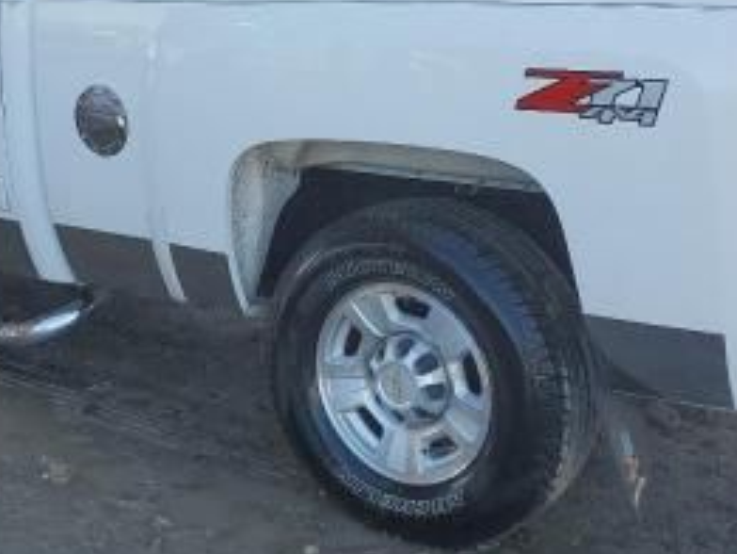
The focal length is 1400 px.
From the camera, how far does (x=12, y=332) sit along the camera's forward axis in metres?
4.07

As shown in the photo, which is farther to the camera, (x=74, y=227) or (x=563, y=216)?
(x=74, y=227)

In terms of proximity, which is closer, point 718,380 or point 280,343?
point 718,380

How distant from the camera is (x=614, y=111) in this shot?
2.92 meters

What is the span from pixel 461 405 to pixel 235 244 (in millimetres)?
716

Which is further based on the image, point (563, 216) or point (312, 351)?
point (312, 351)

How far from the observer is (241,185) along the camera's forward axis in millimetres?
3609

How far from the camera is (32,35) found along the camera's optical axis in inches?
149

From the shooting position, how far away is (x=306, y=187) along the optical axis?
3719 millimetres

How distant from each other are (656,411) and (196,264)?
5.47 feet

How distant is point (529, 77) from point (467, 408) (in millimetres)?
914

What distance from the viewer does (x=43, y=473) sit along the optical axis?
4049 mm

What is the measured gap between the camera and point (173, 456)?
4172mm

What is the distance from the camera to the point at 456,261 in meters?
3.31

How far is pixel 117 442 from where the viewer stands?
425 centimetres

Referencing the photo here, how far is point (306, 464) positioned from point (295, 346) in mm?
356

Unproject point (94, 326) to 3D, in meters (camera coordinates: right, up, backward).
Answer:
(-1.02, -0.18, -5.21)

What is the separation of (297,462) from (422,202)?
982 millimetres

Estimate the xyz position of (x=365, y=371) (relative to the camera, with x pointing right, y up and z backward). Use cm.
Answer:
(-1, -24, -368)

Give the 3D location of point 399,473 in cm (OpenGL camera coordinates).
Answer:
(8, -50, -366)

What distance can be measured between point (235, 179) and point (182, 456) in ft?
3.28
